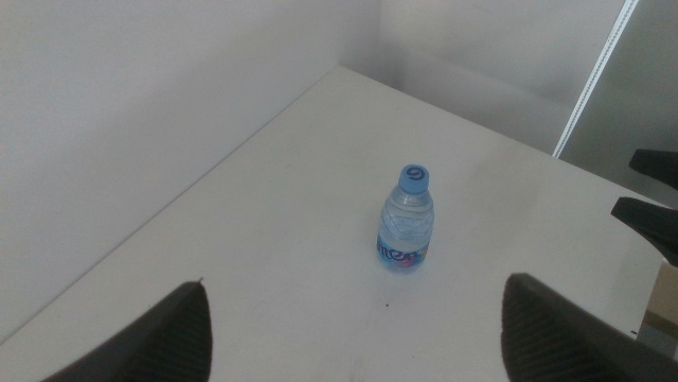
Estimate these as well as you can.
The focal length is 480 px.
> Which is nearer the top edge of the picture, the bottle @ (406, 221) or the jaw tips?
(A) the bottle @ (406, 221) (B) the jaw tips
(A)
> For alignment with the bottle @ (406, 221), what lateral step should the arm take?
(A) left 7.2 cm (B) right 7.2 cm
(B)
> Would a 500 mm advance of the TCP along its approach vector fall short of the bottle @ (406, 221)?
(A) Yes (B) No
(B)
